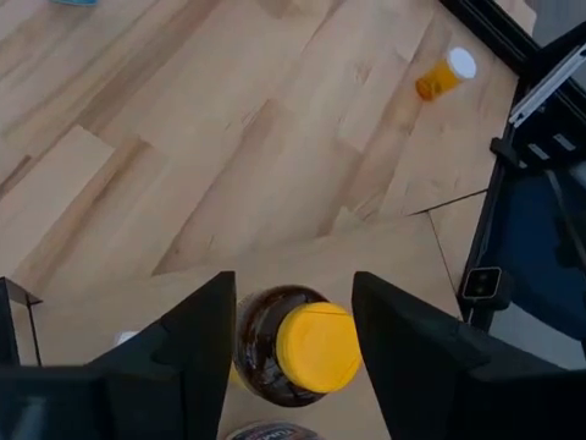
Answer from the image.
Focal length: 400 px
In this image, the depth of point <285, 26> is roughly 49.9 centimetres.
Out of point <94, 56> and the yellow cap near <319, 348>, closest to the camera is the yellow cap near <319, 348>.
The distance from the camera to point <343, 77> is 52.3 centimetres.
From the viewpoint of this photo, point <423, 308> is 8.4 centimetres away.
